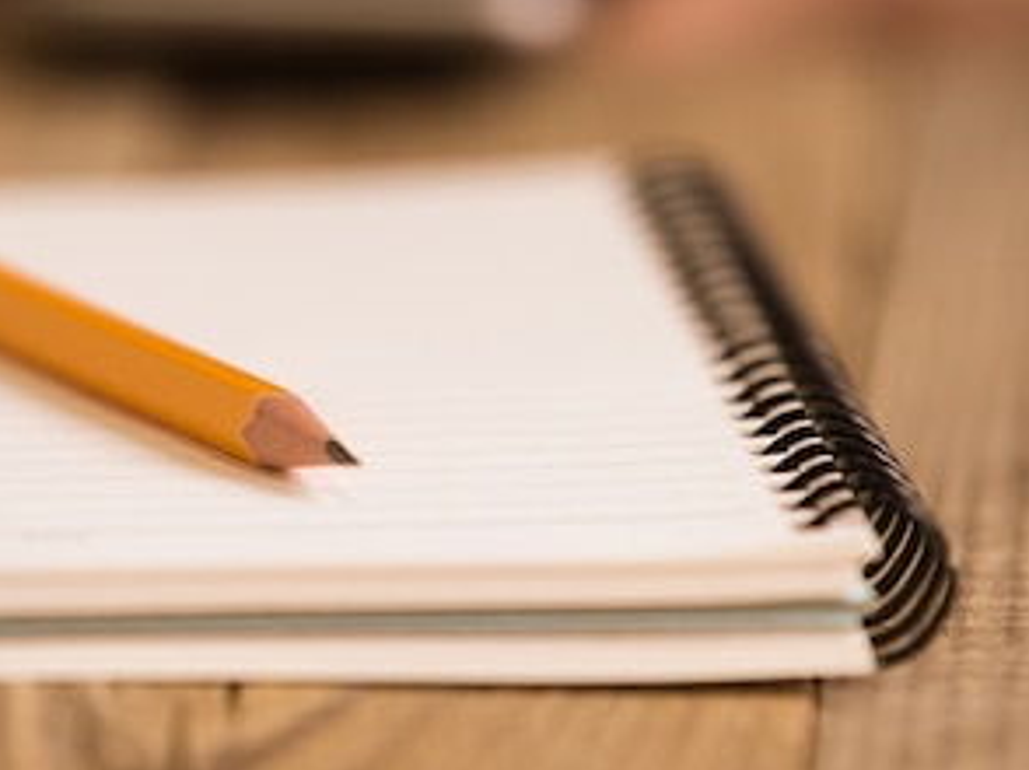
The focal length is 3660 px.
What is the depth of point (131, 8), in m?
0.58
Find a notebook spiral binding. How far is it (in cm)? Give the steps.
Pixel: (799, 400)
Endpoints: (656, 155), (932, 635)
Span in the image = √((932 - 656)² + (635 - 155)²) = 554 px
Physical span ≈ 6.1 cm
Distance from the camera = focal length · physical span / span in the image = 3660 · 6.1 / 554 = 40.3 cm
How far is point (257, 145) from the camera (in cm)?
54.8
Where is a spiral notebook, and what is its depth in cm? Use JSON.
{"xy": [159, 554], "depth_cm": 37.2}
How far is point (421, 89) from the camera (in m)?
0.57
